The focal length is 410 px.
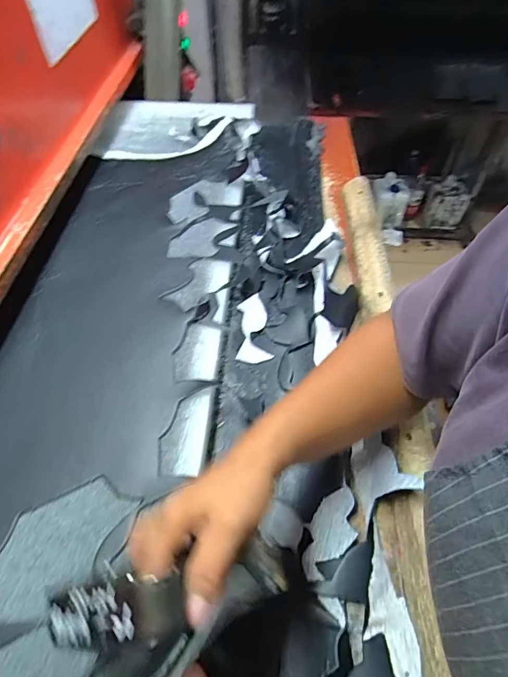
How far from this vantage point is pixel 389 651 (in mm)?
334

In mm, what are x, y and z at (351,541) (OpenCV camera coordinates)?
(89, 186, 379)

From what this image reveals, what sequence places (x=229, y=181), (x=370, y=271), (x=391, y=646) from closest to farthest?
(x=391, y=646) → (x=370, y=271) → (x=229, y=181)

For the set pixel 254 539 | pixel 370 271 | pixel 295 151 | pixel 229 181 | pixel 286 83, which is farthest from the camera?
pixel 286 83

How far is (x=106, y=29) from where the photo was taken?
2.844ft

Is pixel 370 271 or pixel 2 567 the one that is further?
pixel 370 271

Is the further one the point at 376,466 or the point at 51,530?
the point at 376,466

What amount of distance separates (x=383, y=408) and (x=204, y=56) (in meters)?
1.944

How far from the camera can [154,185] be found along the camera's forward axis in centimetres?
71.9

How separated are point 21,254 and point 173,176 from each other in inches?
12.73

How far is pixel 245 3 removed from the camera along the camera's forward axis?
1.633 metres

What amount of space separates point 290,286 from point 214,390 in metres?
0.218

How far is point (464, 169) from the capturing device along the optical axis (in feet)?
6.795

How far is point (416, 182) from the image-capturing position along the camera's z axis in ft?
6.961

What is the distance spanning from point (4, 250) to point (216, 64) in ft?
5.872

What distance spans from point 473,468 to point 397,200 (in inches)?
84.90

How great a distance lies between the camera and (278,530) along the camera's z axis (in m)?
0.402

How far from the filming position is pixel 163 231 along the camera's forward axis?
25.28 inches

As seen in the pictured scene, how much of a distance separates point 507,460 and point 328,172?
0.688 metres

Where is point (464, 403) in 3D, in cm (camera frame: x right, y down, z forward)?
(13.7, 4.2, 26.8)

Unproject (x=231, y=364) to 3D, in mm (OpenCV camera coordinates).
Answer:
(-29, 33, 533)

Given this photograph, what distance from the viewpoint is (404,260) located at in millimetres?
2125

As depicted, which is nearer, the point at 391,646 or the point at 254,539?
the point at 254,539
